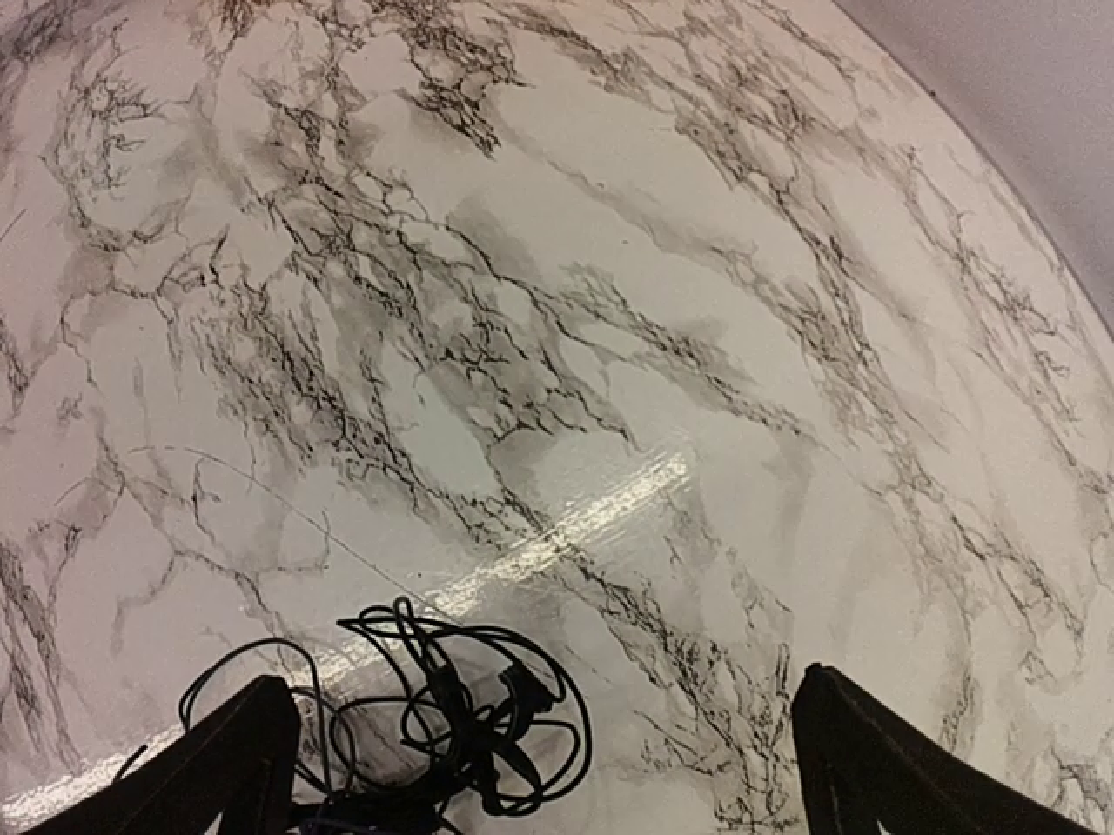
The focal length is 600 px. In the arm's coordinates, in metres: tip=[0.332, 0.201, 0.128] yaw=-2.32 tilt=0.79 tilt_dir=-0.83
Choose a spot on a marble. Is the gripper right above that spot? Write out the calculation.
Marble: at (624, 331)
Where the gripper would land: (518, 663)
Offset right in the picture ~ 0.044 m
Offset up in the picture ~ 0.131 m
Picture right, in the arm's axes = (cos(yaw), sin(yaw)) = (cos(-2.32), sin(-2.32)) = (-0.681, -0.732)
Picture up, in the arm's axes = (-sin(yaw), cos(yaw)) = (0.732, -0.681)
Move = offset right * picture right + offset up * picture up = 0.044 * (-0.681, -0.732) + 0.131 * (0.732, -0.681) = (0.066, -0.121) m
Goal = tip + move = (0.332, 0.201) + (0.066, -0.121) = (0.398, 0.080) m
Length of the move = sqrt(0.066**2 + (-0.121)**2) = 0.138 m
Lined up (within 0.02 m)? 0.138 >= 0.02, so no
